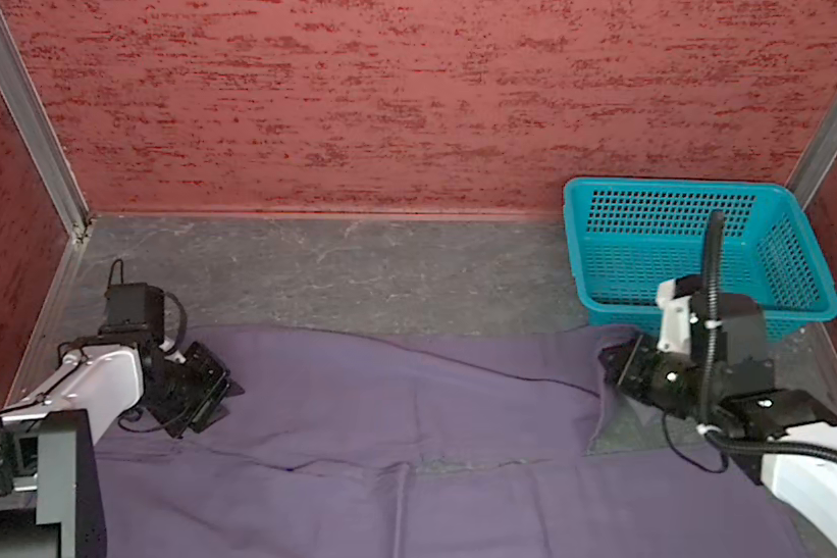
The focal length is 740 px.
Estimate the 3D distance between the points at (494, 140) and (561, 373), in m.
0.38
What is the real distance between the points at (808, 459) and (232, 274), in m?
0.85
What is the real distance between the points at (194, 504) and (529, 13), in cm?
76.5
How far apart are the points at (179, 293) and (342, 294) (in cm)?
25.0
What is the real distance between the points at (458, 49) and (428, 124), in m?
0.14
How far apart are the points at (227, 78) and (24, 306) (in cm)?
46.7
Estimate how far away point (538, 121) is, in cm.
112.4
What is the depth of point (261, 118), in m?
1.12
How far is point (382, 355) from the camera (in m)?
1.06
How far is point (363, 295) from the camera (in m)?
1.14
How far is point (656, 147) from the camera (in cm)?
115.9
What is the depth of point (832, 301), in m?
1.01
